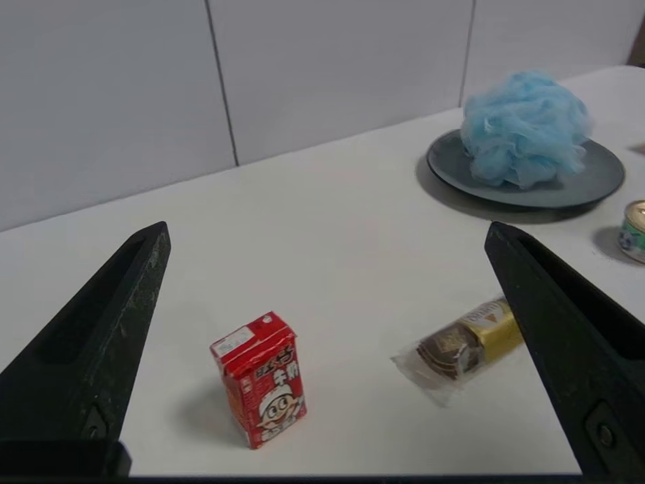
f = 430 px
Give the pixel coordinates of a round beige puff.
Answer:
Not visible
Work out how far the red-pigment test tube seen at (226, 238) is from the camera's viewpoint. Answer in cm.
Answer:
No red-pigment test tube visible
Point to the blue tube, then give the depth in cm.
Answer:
No blue tube visible
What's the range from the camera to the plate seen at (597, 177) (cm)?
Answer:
53.4 cm
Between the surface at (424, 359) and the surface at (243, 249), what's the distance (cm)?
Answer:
23.3 cm
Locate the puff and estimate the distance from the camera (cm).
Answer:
(524, 127), 48.6 cm
